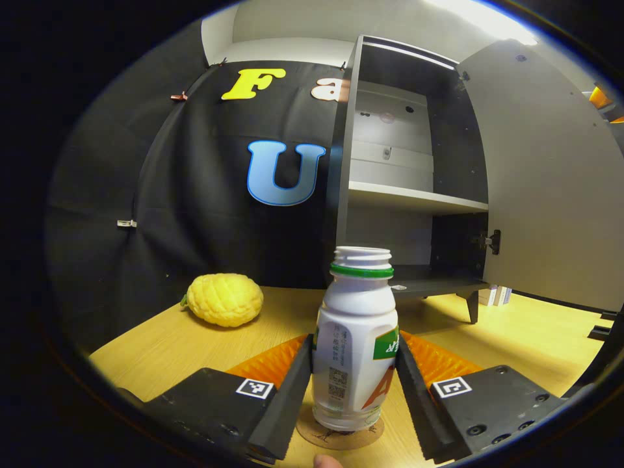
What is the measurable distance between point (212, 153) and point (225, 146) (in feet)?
0.202

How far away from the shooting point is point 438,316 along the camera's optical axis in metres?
0.440

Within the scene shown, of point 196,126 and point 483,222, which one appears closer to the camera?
point 483,222

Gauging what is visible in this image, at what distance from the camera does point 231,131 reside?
741 millimetres

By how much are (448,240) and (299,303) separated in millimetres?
486

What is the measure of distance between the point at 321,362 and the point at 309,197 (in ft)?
2.304

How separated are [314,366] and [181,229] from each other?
0.818m

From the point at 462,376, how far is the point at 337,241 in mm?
294

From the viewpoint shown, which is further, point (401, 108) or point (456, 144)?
point (401, 108)

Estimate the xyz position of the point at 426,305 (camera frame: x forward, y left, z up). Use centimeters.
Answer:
(53.4, -34.2, -25.3)

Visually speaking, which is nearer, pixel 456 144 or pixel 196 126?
pixel 456 144

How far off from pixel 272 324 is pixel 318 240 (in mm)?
402

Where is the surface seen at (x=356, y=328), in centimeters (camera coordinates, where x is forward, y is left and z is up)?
(9.7, -2.1, -5.7)

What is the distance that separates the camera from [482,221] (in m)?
0.361

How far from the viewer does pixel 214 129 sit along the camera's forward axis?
0.731 metres

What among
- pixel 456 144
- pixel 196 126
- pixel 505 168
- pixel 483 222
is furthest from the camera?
pixel 196 126

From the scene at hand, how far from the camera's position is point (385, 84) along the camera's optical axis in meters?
0.598

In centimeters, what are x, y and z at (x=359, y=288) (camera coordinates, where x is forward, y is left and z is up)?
(10.6, -2.5, -3.4)

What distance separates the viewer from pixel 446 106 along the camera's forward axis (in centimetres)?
48.0

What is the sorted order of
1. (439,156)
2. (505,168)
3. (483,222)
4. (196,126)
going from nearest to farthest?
(505,168) < (483,222) < (439,156) < (196,126)

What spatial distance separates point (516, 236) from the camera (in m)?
0.253

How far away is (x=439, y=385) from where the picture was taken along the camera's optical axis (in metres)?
0.051

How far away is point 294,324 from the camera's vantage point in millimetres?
448
